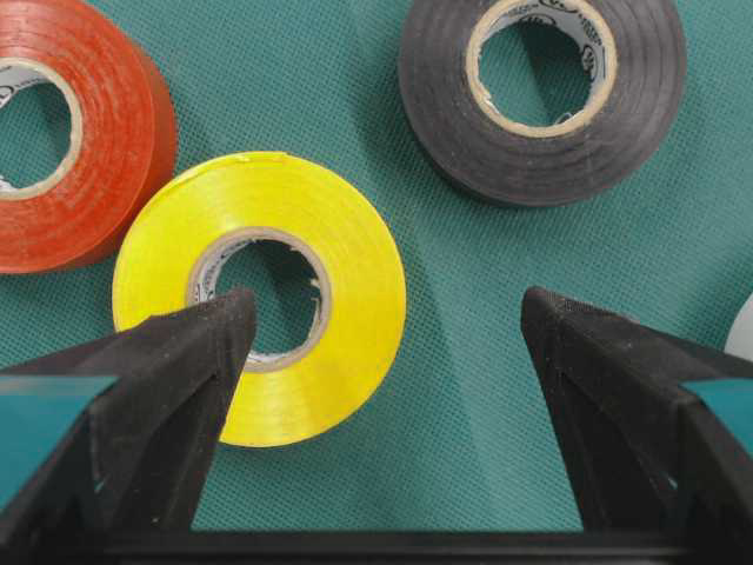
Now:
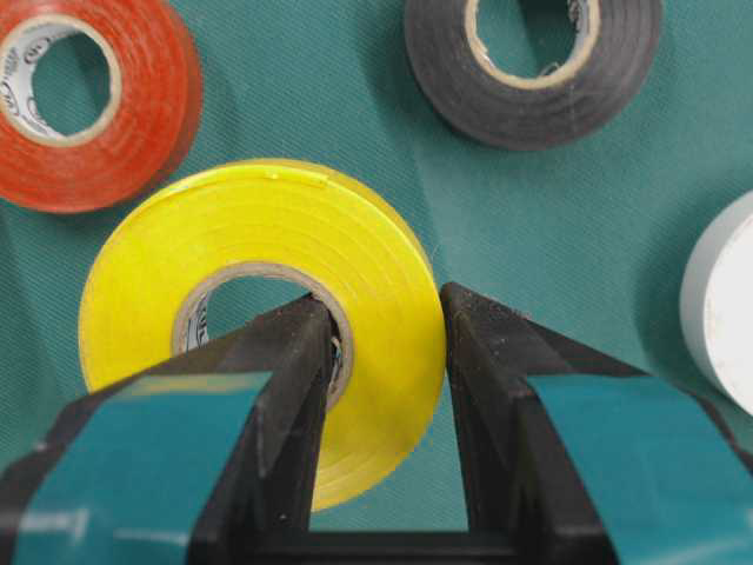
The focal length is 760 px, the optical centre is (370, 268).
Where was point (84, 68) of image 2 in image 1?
[48, 119]
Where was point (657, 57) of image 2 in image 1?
[681, 107]
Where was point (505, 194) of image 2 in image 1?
[514, 259]
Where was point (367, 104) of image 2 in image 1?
[358, 158]
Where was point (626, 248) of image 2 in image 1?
[655, 322]
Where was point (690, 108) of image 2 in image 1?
[721, 164]
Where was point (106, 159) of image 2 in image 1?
[61, 213]
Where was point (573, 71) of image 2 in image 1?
[589, 117]
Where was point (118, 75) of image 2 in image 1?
[79, 122]
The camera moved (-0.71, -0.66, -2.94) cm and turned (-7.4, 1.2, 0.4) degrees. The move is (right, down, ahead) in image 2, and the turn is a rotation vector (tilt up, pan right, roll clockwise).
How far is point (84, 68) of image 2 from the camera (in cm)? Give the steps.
Match in image 1: (48, 119)
Lens distortion: small
Without the rotation = (48, 119) rotated by (7.4, -1.2, -0.4) degrees = (16, 14)
Parallax in x = 16 − 84 = -68 px
Pixels from centre = 16 − 370 = -354 px
Depth = (focal length × move right − pixels from centre × move ahead) ÷ parallax = (760 × (-0.71) − (-354) × (-2.94)) ÷ (-68) = (-539.6 − 1040.76) ÷ (-68) = -1580.36 ÷ (-68) = 23.2 cm
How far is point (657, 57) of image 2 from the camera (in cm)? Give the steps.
Match in image 1: (681, 107)
Lens distortion: small
Without the rotation = (681, 107) rotated by (7.4, -1.2, -0.4) degrees = (672, 1)
Parallax in y = 1 − 57 = -56 px
Pixels from centre = 1 − 268 = -267 px
Depth = (focal length × move down − pixels from centre × move ahead) ÷ parallax = (760 × (-0.66) − (-267) × (-2.94)) ÷ (-56) = (-501.6 − 784.98) ÷ (-56) = -1286.58 ÷ (-56) = 23.0 cm
